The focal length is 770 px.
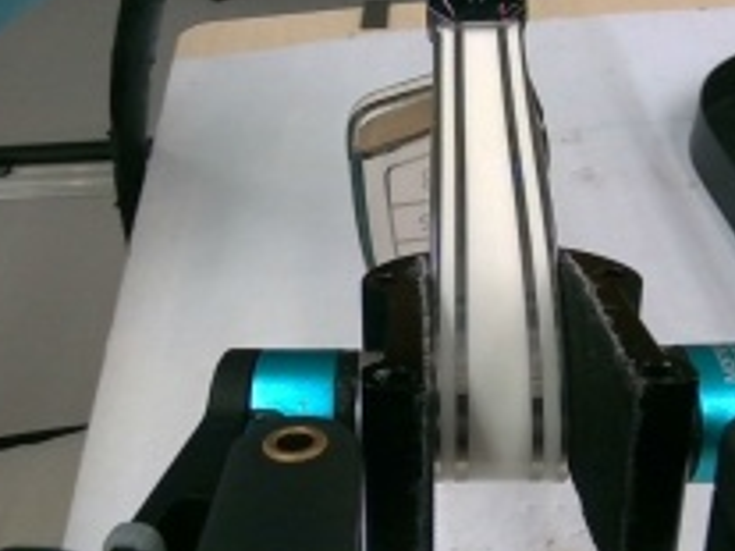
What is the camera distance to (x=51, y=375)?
1228mm

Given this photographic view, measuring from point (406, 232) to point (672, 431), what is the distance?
0.368 ft

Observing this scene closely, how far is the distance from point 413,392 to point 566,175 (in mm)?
366

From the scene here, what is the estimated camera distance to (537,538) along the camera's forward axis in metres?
0.268

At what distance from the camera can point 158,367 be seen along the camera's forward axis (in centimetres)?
34.2

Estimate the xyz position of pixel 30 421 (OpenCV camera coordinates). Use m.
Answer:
(-0.495, 0.216, 1.166)

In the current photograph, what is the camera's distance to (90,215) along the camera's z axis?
151.6 centimetres

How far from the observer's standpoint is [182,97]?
50.7 centimetres

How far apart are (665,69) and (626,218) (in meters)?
0.156

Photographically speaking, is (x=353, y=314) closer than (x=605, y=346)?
No

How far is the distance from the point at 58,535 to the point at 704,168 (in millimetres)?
395

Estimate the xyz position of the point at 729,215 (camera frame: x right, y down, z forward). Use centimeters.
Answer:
(18.0, -3.0, 37.3)

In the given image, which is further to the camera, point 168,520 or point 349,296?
point 349,296

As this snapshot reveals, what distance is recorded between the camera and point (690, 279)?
35.2 cm

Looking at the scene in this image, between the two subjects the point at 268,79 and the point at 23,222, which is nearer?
the point at 268,79

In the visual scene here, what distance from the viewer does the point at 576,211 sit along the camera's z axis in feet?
1.289

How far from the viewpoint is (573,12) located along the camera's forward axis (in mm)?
592

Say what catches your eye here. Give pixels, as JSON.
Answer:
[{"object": "flat silver metal bar", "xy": [488, 186]}]
